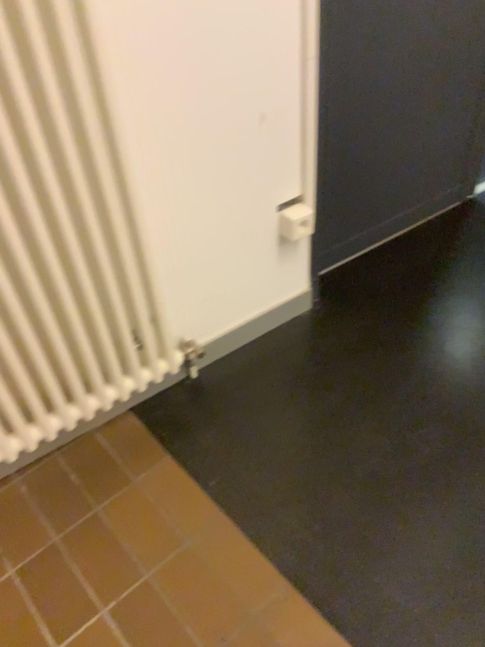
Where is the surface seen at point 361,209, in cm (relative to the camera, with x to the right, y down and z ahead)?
(40, -35, 179)

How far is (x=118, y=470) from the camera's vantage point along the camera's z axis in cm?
132

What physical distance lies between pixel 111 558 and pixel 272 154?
986 mm

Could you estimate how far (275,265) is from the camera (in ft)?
4.99

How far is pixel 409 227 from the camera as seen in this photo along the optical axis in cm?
198

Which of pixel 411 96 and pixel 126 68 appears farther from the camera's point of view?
pixel 411 96

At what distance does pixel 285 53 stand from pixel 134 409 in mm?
951

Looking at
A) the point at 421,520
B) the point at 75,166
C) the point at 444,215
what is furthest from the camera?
the point at 444,215

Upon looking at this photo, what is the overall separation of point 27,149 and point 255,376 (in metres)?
0.85

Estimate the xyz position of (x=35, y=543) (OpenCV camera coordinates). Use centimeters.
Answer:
(-46, 50, 120)

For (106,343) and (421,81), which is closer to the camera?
(106,343)

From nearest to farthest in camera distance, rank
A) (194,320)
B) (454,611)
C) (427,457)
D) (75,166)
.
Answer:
(75,166)
(454,611)
(427,457)
(194,320)

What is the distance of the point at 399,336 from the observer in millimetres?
1578

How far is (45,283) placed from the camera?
105cm

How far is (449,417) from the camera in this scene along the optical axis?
4.43 ft

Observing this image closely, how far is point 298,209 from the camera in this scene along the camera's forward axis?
144 cm

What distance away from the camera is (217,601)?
107cm

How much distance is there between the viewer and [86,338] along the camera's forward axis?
1191 millimetres

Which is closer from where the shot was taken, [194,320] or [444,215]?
[194,320]

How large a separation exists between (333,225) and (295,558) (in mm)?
1030

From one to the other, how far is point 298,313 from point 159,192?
0.65 meters

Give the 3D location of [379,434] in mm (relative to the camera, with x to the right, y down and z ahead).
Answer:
(339, 291, 1333)

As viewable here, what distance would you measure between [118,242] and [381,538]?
0.82 m
